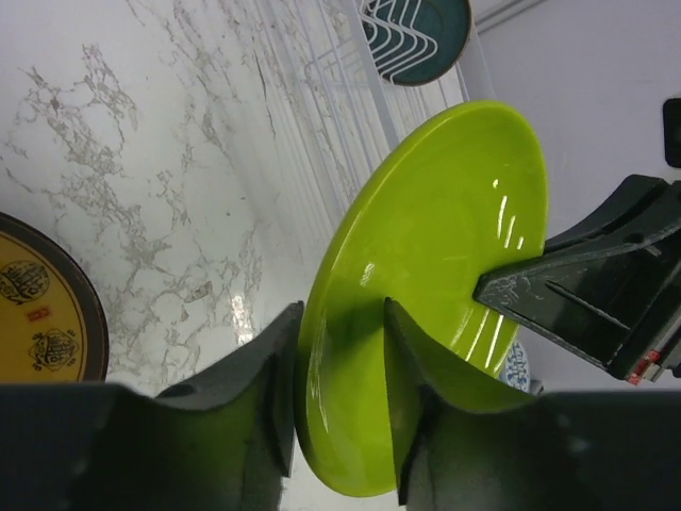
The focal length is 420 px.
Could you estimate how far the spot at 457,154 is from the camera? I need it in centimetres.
15.0cm
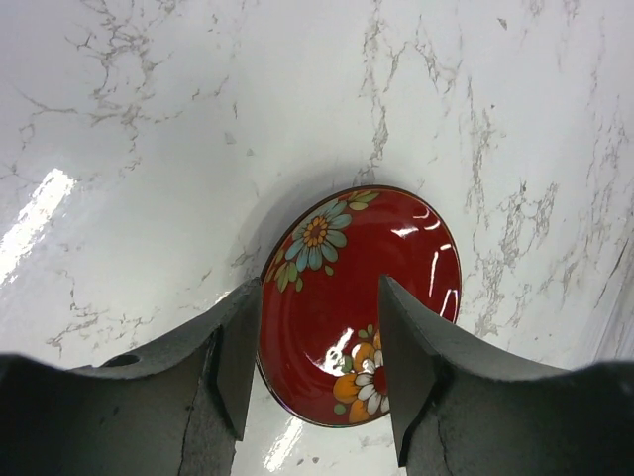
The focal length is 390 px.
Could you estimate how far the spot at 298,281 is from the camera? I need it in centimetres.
23.5cm
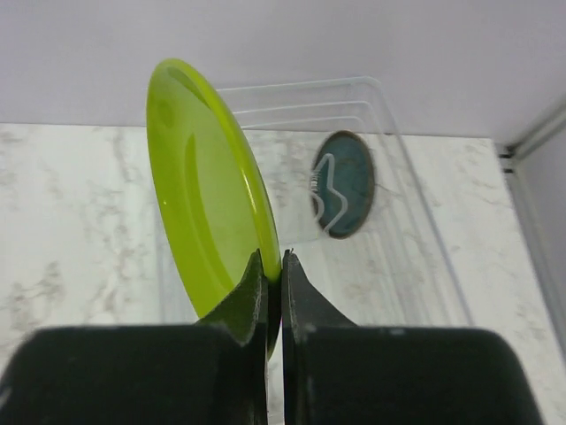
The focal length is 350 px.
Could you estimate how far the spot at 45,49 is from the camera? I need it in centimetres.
40.9cm
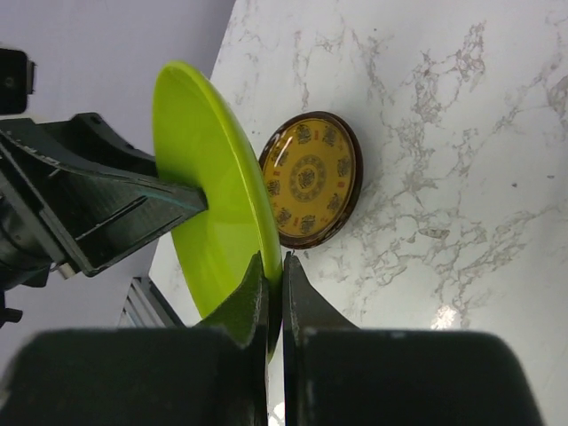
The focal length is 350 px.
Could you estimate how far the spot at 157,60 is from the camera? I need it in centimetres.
60.2cm
